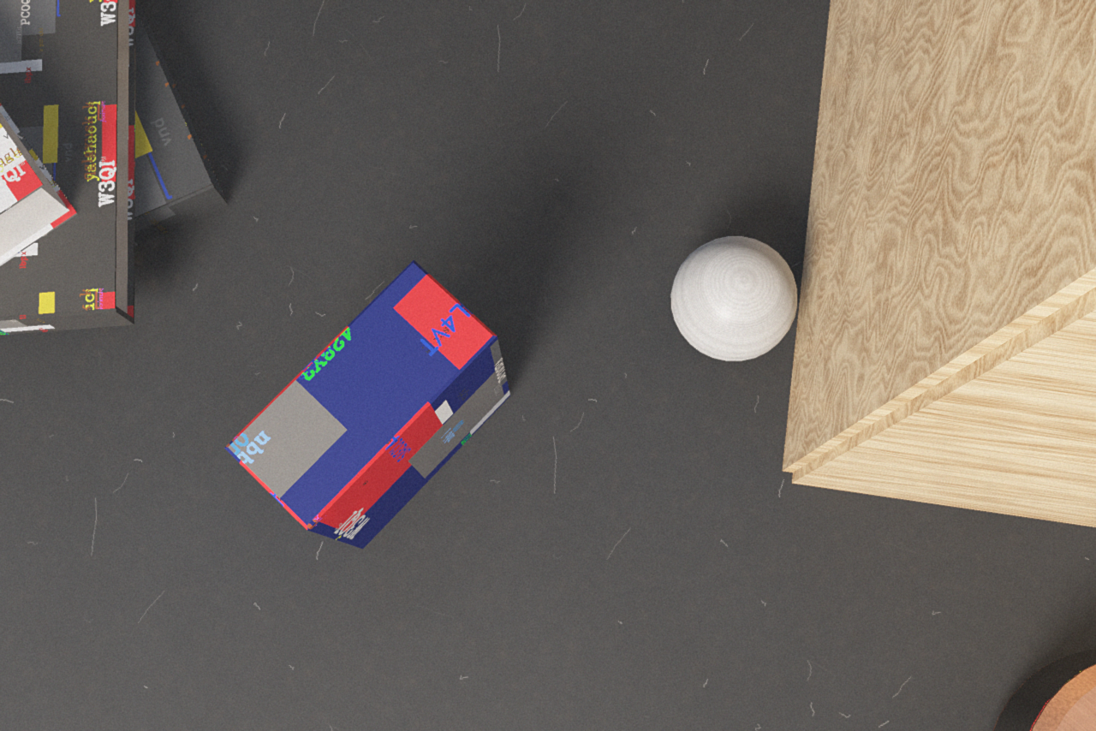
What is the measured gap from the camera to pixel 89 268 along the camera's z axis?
347 millimetres

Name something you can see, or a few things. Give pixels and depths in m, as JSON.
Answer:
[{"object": "box", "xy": [377, 411], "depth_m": 0.287}]

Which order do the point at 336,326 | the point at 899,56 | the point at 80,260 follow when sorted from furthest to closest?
the point at 336,326 > the point at 80,260 > the point at 899,56

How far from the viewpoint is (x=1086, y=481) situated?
28.6 centimetres

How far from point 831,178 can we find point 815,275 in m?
0.031

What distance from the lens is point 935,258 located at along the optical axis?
8.95 inches

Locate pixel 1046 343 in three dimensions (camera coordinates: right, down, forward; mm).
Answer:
(79, -3, 177)

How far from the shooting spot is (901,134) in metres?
0.270

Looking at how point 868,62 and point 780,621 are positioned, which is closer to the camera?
point 868,62

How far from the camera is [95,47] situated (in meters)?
0.363

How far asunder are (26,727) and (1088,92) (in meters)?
0.342

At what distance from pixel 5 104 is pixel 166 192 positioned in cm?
5.6

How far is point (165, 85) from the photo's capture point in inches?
14.89

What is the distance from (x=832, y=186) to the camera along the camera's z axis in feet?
1.143

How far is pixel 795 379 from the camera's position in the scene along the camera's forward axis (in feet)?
1.195

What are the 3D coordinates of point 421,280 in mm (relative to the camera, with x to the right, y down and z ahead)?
(-33, -22, 294)

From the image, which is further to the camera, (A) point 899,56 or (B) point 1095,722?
(B) point 1095,722
